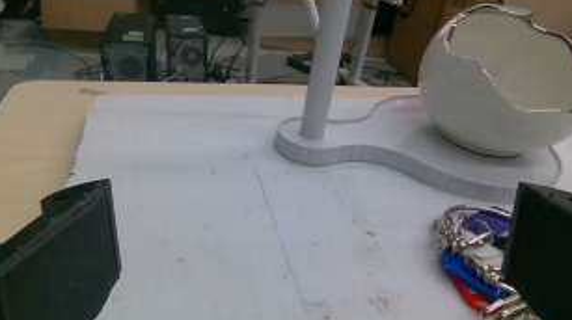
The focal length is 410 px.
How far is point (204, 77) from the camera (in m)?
1.695
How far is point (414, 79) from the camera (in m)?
2.391
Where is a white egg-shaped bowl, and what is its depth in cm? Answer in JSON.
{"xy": [537, 84], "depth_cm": 36.4}
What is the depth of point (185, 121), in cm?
36.0
